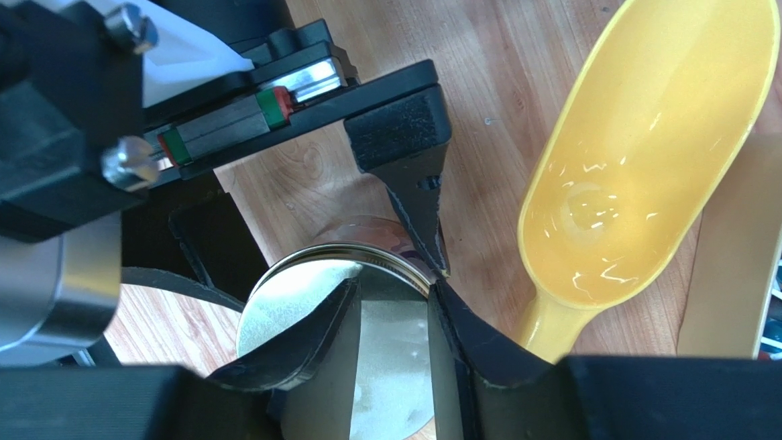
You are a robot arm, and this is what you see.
<question>Robot, is the yellow scoop at 634,171 under 0.049 metres from your finger tips? Return JSON.</question>
<answer>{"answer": false}</answer>
<question>If the gripper moves 0.01 metres in the direction it points, is it still short of the gold tin at 725,261, or not? Return JSON.</question>
<answer>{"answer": true}</answer>
<question>If I wanted my jaws lined up with the gold tin at 725,261, how far would I slide sideways (m)? Return JSON. Positive means right.</question>
<answer>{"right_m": 0.136}</answer>
